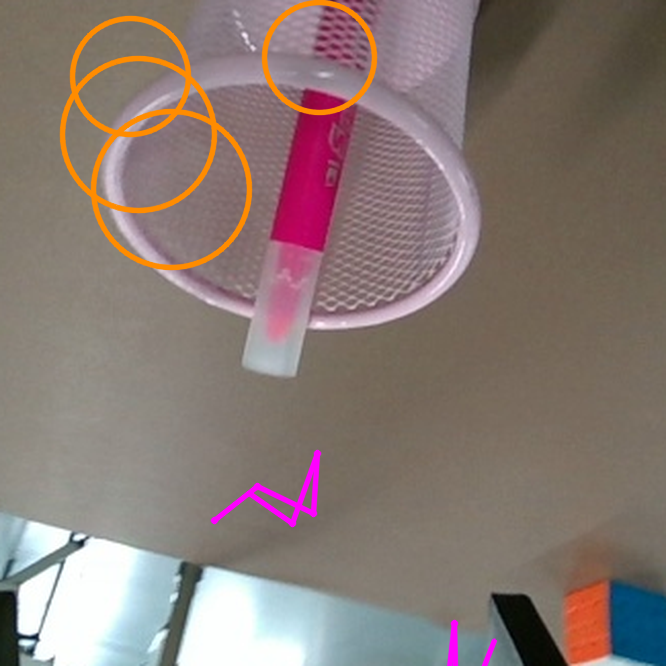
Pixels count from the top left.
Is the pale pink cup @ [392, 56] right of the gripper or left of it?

Right

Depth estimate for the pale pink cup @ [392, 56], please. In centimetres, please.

16.4 cm

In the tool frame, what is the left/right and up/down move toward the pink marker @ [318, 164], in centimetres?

Right: 1.3 cm, up: 9.6 cm

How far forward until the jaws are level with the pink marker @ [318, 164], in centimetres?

5.2 cm

